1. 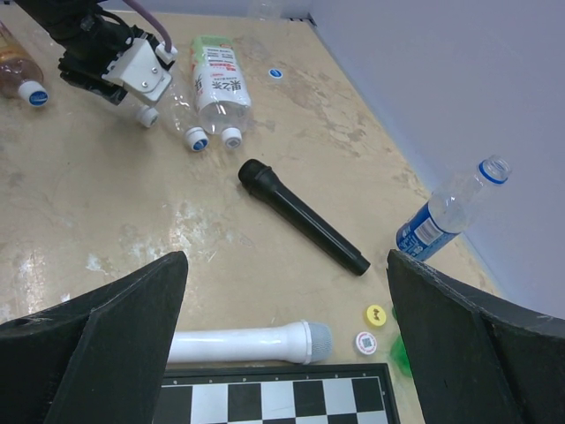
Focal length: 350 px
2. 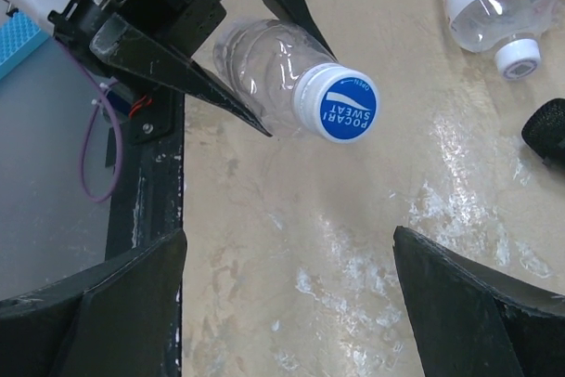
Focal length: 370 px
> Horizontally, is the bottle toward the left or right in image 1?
right
